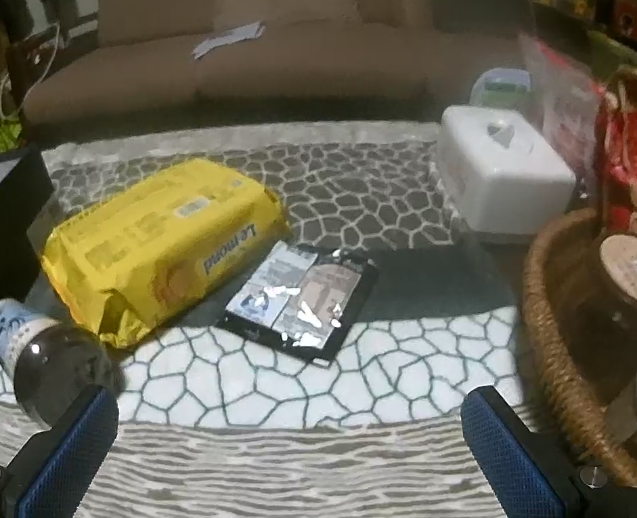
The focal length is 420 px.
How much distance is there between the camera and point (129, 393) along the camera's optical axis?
0.967 ft

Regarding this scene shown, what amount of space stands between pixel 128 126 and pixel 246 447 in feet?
3.644

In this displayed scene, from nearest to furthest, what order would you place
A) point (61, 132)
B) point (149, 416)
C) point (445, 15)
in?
point (149, 416)
point (61, 132)
point (445, 15)

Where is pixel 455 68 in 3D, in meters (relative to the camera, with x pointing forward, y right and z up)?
(1.042, 0.393, 0.533)

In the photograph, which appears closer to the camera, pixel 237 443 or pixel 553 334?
pixel 553 334

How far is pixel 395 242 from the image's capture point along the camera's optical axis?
1.402ft

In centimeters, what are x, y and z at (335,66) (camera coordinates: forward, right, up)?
(102.5, 5.1, 51.0)

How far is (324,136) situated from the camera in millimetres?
614

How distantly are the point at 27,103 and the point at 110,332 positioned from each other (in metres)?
1.194

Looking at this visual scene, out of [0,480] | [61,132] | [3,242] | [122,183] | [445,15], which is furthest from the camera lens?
[445,15]

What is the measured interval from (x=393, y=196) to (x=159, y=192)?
0.268 m

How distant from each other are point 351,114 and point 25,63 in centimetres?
107.9

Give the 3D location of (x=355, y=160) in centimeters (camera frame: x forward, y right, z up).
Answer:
(55.8, 5.1, 13.5)

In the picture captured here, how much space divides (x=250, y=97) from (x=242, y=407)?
0.954 meters

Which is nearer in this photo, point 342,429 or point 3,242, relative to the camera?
point 342,429

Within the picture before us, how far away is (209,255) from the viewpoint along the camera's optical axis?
1.178 ft

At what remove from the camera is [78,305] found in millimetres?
318

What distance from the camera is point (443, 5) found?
1249 mm

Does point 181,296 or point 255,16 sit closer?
point 181,296

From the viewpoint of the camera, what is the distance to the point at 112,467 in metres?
0.245

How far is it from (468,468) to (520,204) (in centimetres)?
25.9

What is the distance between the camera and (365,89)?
104.5 centimetres

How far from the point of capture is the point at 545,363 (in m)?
0.230
